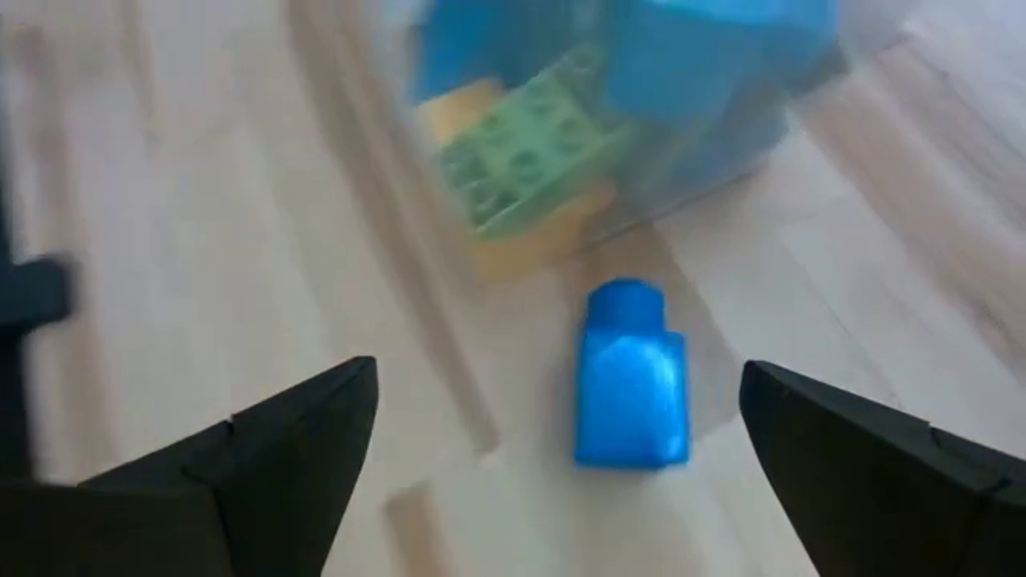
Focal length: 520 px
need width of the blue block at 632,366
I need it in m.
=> 0.033 meters
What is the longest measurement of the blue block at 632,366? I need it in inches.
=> 2.3 inches
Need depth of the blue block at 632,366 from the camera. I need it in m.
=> 0.156 meters
